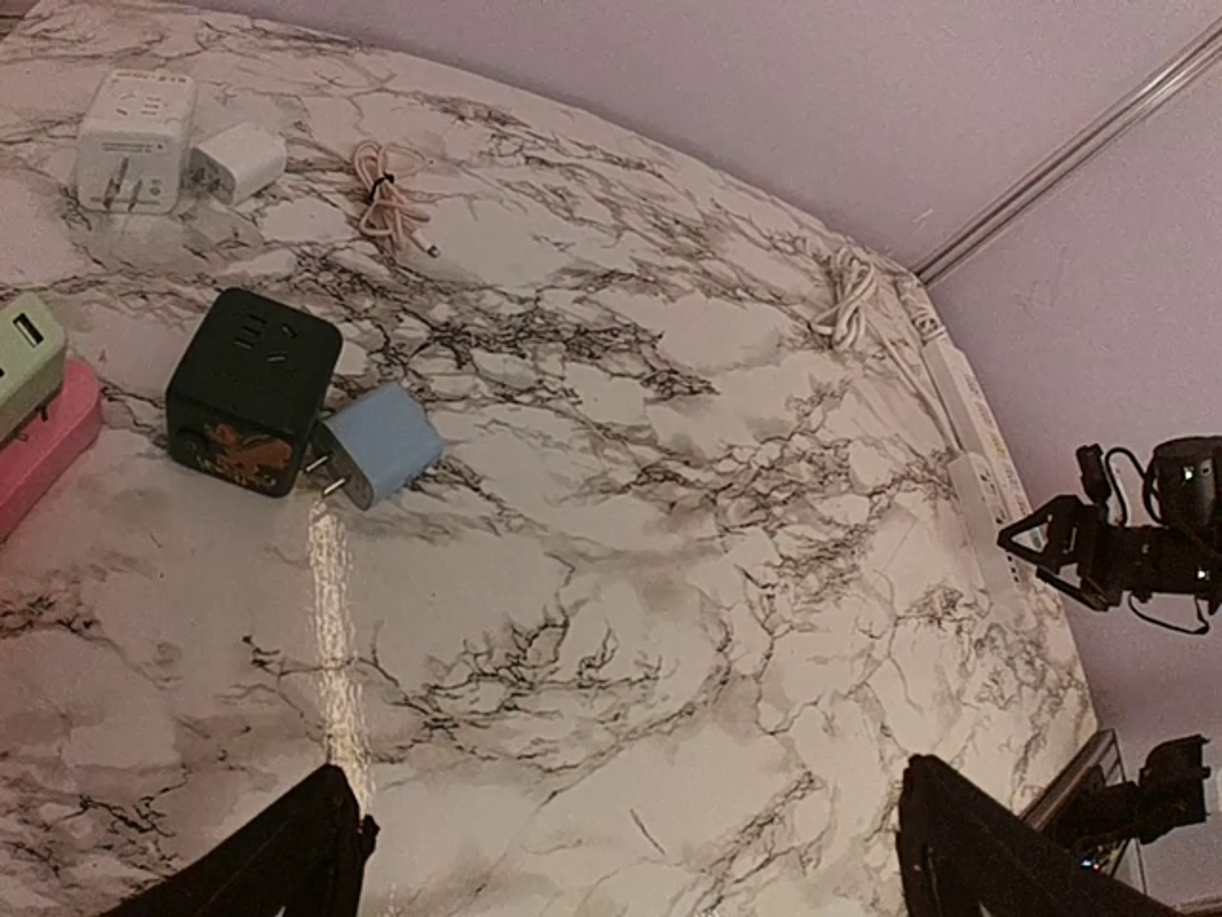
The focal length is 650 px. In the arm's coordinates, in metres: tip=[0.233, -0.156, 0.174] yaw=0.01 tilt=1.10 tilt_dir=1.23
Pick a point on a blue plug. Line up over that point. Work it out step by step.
Blue plug: at (379, 444)
Where the gripper would land: (387, 809)
Offset right in the image ≈ -0.030 m
Offset up in the image ≈ 0.143 m
Image right, in the arm's axes = (cos(yaw), sin(yaw)) = (cos(0.01), sin(0.01)) = (1.000, 0.010)
Image up, in the arm's axes = (-sin(yaw), cos(yaw)) = (-0.010, 1.000)
Move = offset right × image right + offset up × image up = -0.030 × (1.000, 0.010) + 0.143 × (-0.010, 1.000) = (-0.031, 0.143) m
Target = tip + move = (0.233, -0.156) + (-0.031, 0.143) = (0.202, -0.013) m
Distance to move = √((-0.031)² + 0.143²) = 0.146 m
Lined up before moving (within 0.02 m)? 0.146 ≥ 0.02, so no
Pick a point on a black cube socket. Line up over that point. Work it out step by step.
Black cube socket: at (252, 377)
Where the gripper would land: (387, 809)
Offset right in the image ≈ -0.087 m
Offset up in the image ≈ 0.135 m
Image right, in the arm's axes = (cos(yaw), sin(yaw)) = (cos(0.01), sin(0.01)) = (1.000, 0.010)
Image up, in the arm's axes = (-sin(yaw), cos(yaw)) = (-0.010, 1.000)
Move = offset right × image right + offset up × image up = -0.087 × (1.000, 0.010) + 0.135 × (-0.010, 1.000) = (-0.088, 0.134) m
Target = tip + move = (0.233, -0.156) + (-0.088, 0.134) = (0.145, -0.022) m
Distance to move = √((-0.088)² + 0.134²) = 0.160 m
Lined up before moving (within 0.02 m)? 0.160 ≥ 0.02, so no
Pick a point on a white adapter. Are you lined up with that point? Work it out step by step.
White adapter: at (134, 142)
Where the gripper would land: (387, 809)
Offset right in the image ≈ -0.199 m
Offset up in the image ≈ 0.246 m
Image right, in the arm's axes = (cos(yaw), sin(yaw)) = (cos(0.01), sin(0.01)) = (1.000, 0.010)
Image up, in the arm's axes = (-sin(yaw), cos(yaw)) = (-0.010, 1.000)
Move = offset right × image right + offset up × image up = -0.199 × (1.000, 0.010) + 0.246 × (-0.010, 1.000) = (-0.201, 0.244) m
Target = tip + move = (0.233, -0.156) + (-0.201, 0.244) = (0.032, 0.088) m
Distance to move = √((-0.201)² + 0.244²) = 0.316 m
Lined up (within 0.02 m)? 0.316 ≥ 0.02, so no
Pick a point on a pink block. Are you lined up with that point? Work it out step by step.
Pink block: at (62, 434)
Where the gripper would land: (387, 809)
Offset right in the image ≈ -0.156 m
Offset up in the image ≈ 0.103 m
Image right, in the arm's axes = (cos(yaw), sin(yaw)) = (cos(0.01), sin(0.01)) = (1.000, 0.010)
Image up, in the arm's axes = (-sin(yaw), cos(yaw)) = (-0.010, 1.000)
Move = offset right × image right + offset up × image up = -0.156 × (1.000, 0.010) + 0.103 × (-0.010, 1.000) = (-0.157, 0.101) m
Target = tip + move = (0.233, -0.156) + (-0.157, 0.101) = (0.076, -0.055) m
Distance to move = √((-0.157)² + 0.101²) = 0.187 m
Lined up (within 0.02 m)? 0.187 ≥ 0.02, so no
